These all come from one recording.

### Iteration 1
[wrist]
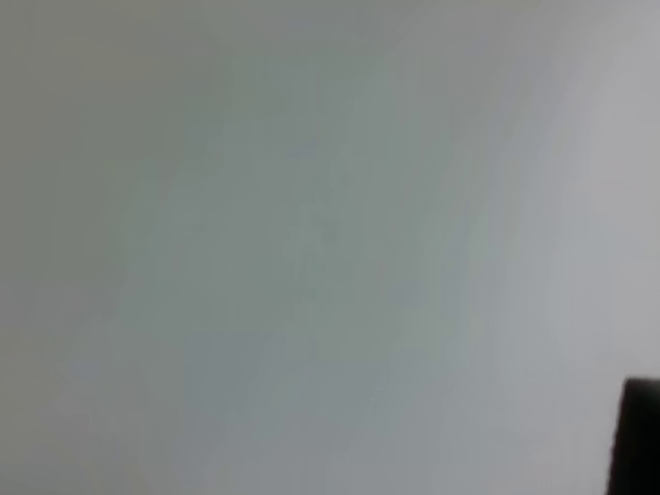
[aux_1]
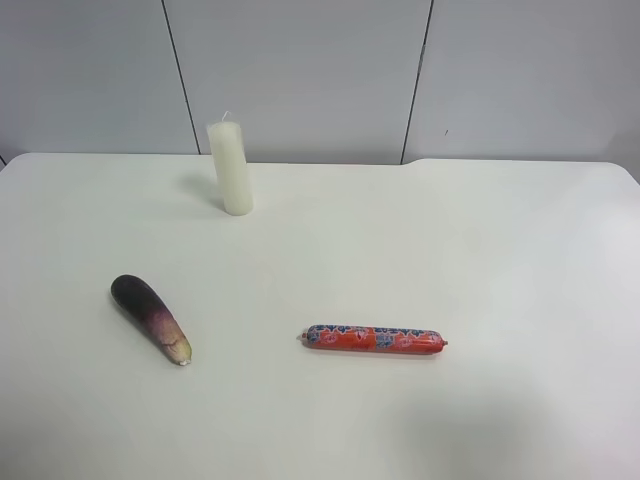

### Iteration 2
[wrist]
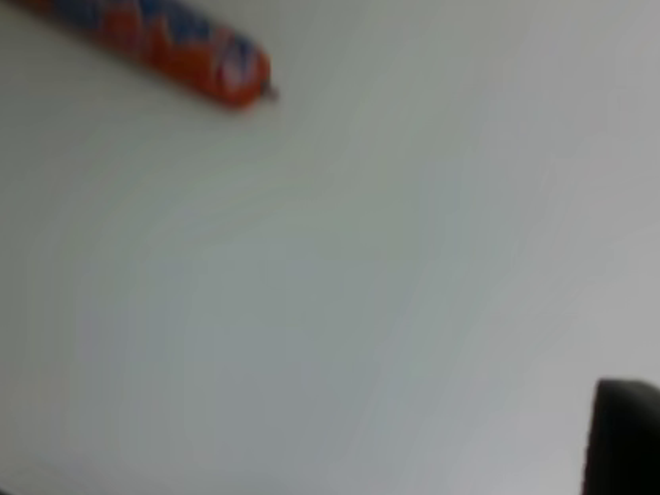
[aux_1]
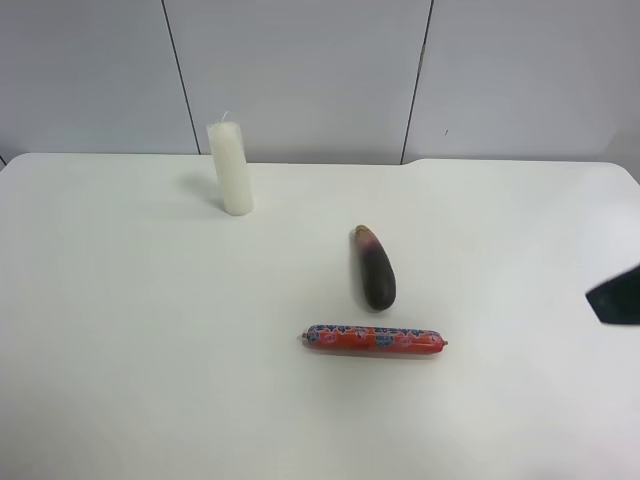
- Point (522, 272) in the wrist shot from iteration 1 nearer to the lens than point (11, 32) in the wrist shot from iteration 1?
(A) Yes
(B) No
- A
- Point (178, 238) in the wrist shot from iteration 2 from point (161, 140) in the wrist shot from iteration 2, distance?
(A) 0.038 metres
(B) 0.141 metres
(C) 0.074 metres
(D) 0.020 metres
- A
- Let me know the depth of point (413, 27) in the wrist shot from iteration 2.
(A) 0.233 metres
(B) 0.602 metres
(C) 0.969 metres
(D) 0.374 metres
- D
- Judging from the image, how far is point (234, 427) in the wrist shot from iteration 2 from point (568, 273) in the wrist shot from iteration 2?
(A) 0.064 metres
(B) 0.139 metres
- B
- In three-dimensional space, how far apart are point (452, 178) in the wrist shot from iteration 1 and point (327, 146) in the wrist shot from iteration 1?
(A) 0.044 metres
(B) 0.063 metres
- B
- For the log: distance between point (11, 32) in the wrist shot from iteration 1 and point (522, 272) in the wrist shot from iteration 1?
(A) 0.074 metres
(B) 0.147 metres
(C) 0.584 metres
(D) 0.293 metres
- D
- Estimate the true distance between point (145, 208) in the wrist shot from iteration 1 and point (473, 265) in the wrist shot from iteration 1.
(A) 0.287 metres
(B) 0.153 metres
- B
